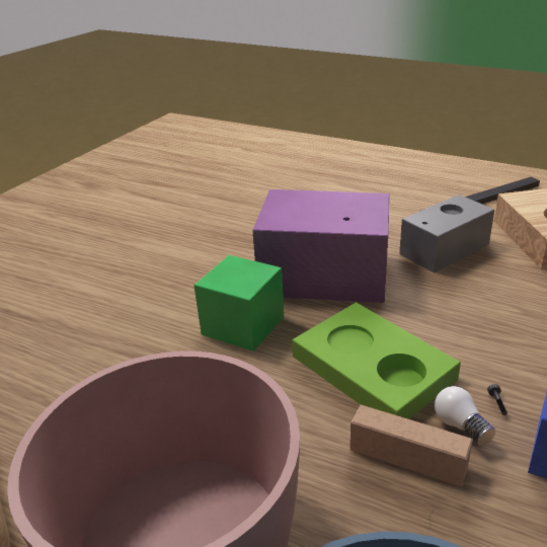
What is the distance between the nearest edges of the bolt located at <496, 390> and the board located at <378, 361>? 1.8 cm
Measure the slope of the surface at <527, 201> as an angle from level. 0°
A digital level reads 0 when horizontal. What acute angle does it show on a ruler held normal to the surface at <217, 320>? 0°
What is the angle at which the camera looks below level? 33°
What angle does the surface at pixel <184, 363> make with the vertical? 2°
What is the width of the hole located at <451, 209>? 1.8 cm
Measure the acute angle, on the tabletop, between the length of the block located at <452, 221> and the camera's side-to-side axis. 36°
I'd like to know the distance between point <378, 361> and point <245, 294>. 8.8 cm
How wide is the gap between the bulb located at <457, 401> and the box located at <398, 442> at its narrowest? 0.9 cm
